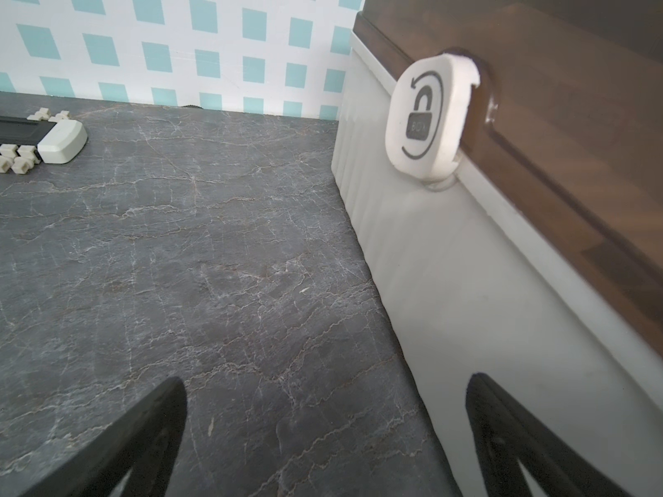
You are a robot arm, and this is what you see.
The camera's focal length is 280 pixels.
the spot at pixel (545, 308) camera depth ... 0.10 m
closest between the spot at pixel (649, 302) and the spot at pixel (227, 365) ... the spot at pixel (649, 302)
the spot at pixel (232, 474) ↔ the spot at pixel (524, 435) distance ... 0.14 m
